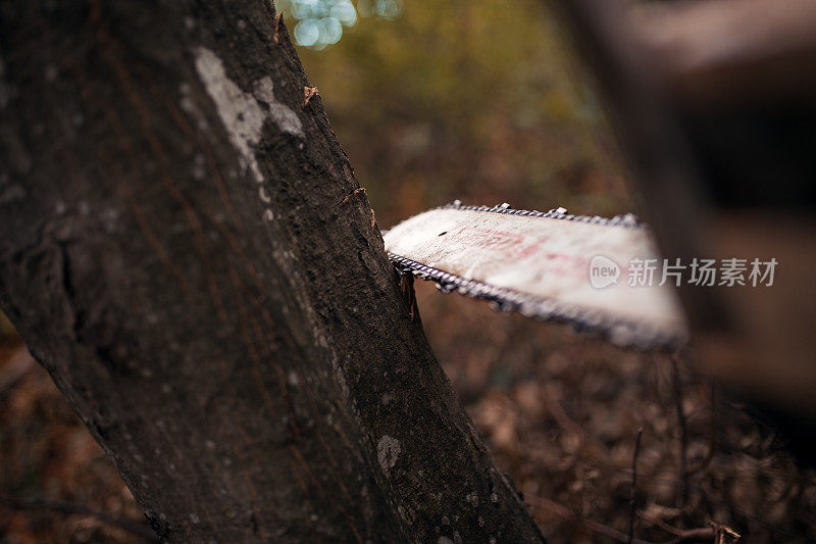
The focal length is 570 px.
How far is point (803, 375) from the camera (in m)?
0.213
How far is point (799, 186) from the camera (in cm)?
19.9
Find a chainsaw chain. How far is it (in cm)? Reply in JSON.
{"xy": [547, 304], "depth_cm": 27.7}
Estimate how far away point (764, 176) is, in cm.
20.2
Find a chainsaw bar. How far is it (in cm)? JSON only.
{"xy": [545, 268], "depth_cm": 30.3}
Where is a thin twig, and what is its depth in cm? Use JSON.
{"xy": [683, 431], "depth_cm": 55.6}
